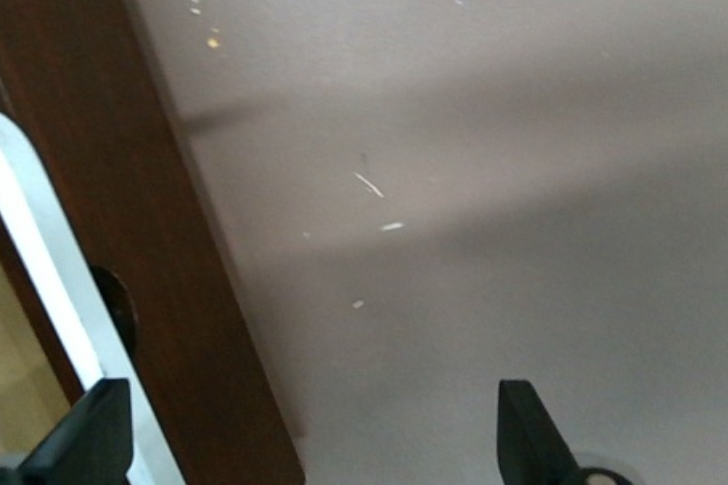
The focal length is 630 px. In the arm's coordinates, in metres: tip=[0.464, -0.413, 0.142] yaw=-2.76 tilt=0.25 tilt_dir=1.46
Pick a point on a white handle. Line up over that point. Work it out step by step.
White handle: at (2, 153)
Where the gripper would land: (371, 191)
Error right in the picture ≈ -0.075 m
Error up in the picture ≈ 0.067 m
Picture right, in the arm's axes = (cos(yaw), sin(yaw)) = (cos(-2.76), sin(-2.76)) = (-0.928, -0.372)
Picture up, in the arm's axes = (-sin(yaw), cos(yaw)) = (0.372, -0.928)
Move = error right · picture right + error up · picture up = -0.075 · (-0.928, -0.372) + 0.067 · (0.372, -0.928) = (0.095, -0.034) m
Target = tip + move = (0.464, -0.413) + (0.095, -0.034) = (0.559, -0.447) m
Distance to move = √(0.095² + (-0.034)²) = 0.101 m
Lined up before the move (within 0.02 m)? 0.101 ≥ 0.02, so no
